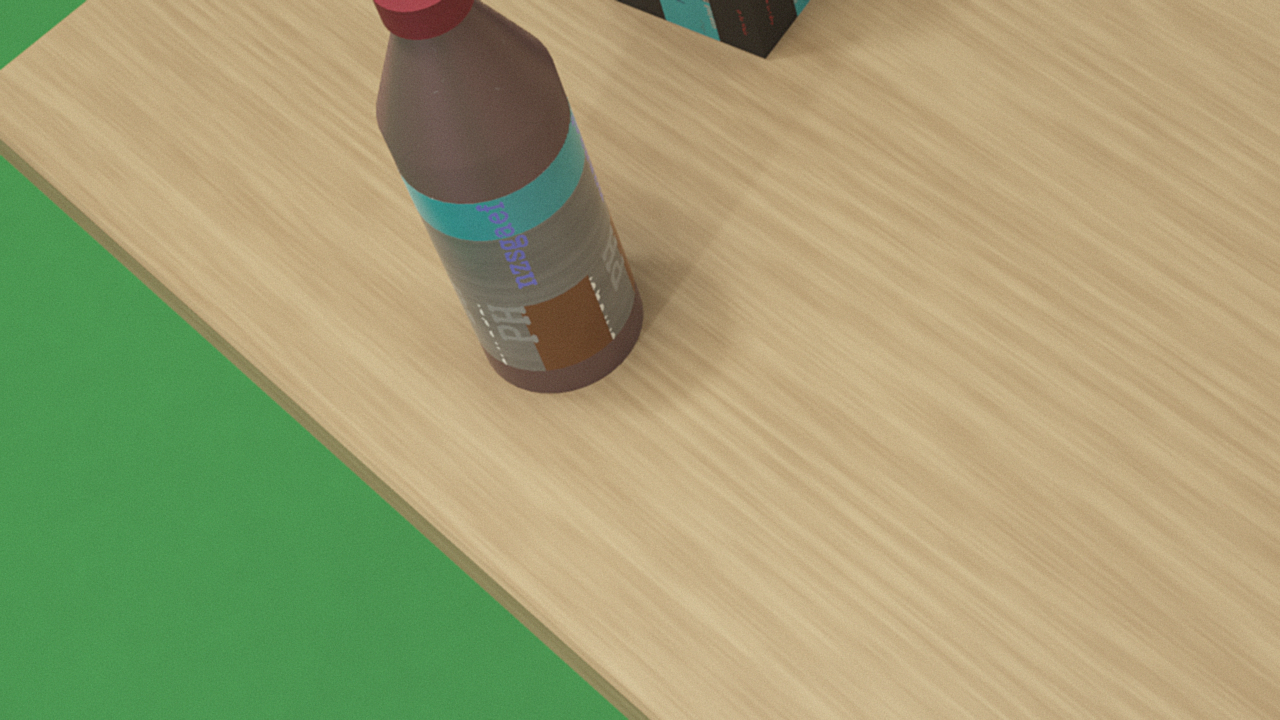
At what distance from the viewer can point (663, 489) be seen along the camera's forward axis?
89.9cm

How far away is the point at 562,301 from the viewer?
888 millimetres

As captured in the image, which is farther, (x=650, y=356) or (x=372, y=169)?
(x=372, y=169)

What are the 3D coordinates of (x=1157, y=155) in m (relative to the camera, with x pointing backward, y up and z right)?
(-0.932, 0.072, 0.182)

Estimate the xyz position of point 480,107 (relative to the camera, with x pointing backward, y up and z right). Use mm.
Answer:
(-813, 78, -49)

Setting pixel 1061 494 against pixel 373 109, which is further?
pixel 373 109

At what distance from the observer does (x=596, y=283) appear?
894mm

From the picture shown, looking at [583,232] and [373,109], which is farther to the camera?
[373,109]

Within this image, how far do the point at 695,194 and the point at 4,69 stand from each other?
1.001 ft

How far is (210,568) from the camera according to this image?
6.759 ft

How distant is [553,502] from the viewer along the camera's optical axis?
0.905 meters

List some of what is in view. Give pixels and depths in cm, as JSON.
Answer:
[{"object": "bottle", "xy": [506, 192], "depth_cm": 83.6}]

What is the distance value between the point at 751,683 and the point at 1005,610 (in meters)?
0.085

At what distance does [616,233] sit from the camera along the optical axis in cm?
90.7

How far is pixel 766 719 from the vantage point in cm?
84.3

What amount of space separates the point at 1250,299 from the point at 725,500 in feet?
0.621

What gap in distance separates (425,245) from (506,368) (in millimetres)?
77

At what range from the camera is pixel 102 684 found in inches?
79.62
